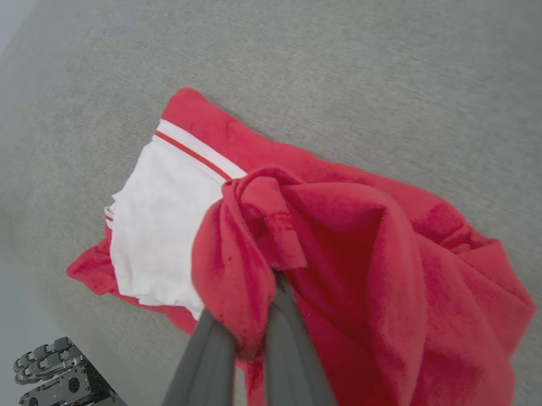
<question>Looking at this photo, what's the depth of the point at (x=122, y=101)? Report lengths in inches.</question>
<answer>Somewhere near 10.0 in.</answer>
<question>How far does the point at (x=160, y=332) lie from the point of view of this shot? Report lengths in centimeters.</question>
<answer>Maybe 21.0 cm.</answer>
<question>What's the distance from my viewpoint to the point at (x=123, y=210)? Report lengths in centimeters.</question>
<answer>About 18.0 cm from the camera.</answer>
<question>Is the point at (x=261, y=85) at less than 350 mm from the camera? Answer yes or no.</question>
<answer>Yes</answer>
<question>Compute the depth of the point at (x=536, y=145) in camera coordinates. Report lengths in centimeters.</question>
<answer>The depth is 17.5 cm.</answer>
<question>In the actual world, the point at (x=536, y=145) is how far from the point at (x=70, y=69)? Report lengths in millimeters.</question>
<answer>Straight line: 424 mm.</answer>
